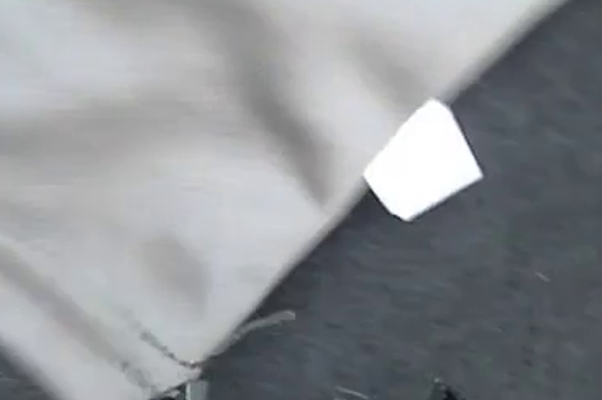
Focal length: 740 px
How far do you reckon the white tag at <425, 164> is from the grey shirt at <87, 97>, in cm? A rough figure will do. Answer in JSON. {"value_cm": 8}
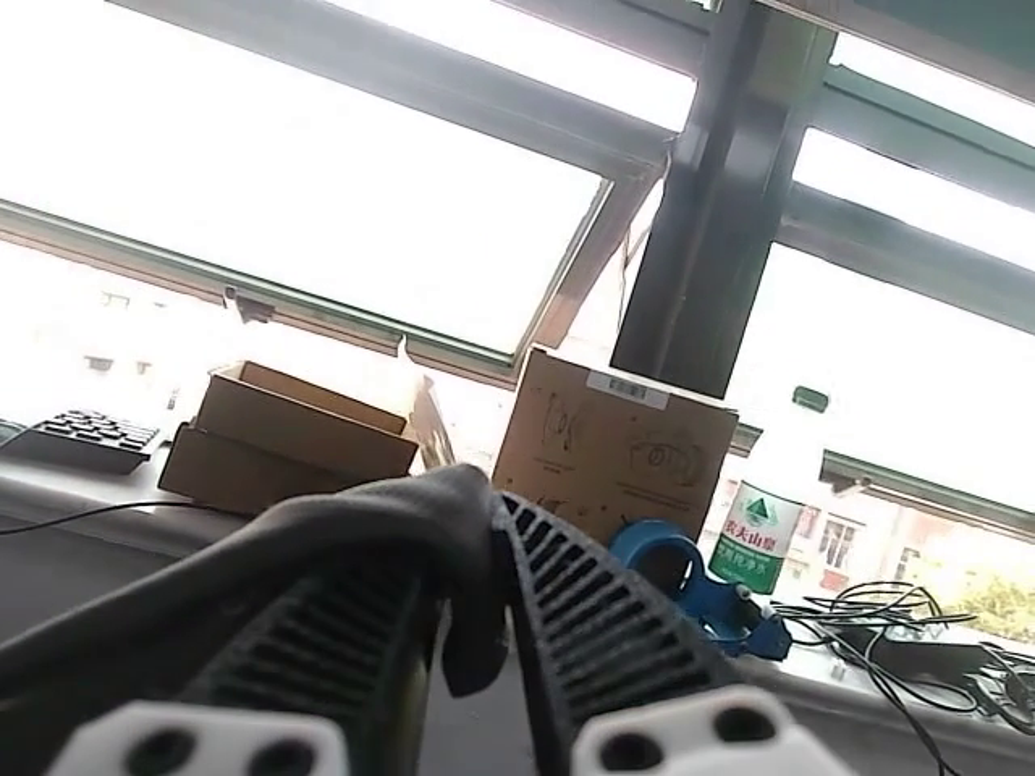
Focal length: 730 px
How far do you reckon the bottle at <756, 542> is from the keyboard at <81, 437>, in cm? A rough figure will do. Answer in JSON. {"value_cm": 53}
